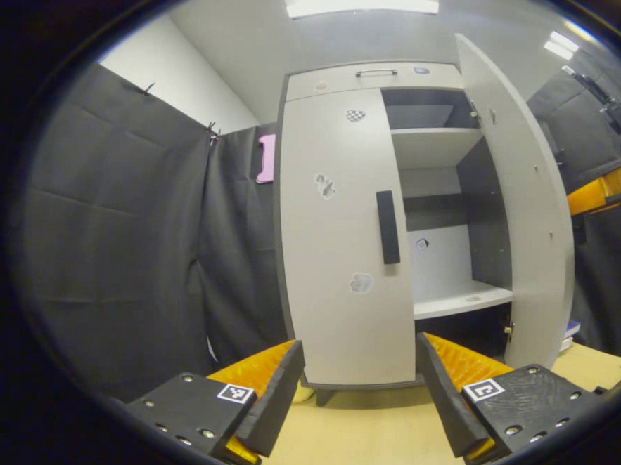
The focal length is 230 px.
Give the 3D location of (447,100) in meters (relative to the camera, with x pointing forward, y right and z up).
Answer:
(0.457, 0.373, 0.445)

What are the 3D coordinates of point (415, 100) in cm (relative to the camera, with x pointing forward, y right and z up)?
(49.5, 28.1, 44.1)

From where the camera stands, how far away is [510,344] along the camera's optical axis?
0.982 feet

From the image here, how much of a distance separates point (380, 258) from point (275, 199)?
0.266 m

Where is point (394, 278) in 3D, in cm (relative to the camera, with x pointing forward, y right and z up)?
(39.7, 15.7, -10.1)

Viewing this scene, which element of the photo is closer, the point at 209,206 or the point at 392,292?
the point at 392,292

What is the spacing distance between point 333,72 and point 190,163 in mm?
934

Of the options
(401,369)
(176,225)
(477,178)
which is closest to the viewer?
(401,369)

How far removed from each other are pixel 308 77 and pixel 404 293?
71.6cm

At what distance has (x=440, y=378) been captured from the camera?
2.90 inches

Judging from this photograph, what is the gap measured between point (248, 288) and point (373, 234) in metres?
0.828

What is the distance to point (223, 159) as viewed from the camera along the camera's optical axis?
120.1 centimetres

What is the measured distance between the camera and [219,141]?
4.085 ft

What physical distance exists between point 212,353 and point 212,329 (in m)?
0.179

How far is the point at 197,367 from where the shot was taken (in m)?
0.803

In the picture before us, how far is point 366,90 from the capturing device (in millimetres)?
469

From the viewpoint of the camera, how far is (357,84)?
1.576 ft

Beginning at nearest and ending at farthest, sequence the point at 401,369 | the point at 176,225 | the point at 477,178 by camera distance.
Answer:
the point at 401,369
the point at 477,178
the point at 176,225

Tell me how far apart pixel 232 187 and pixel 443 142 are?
1.025 metres

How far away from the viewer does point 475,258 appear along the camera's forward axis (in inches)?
21.98

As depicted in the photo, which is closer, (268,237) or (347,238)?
(347,238)

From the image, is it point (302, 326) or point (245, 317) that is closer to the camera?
point (302, 326)

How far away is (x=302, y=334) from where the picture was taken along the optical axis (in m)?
0.450
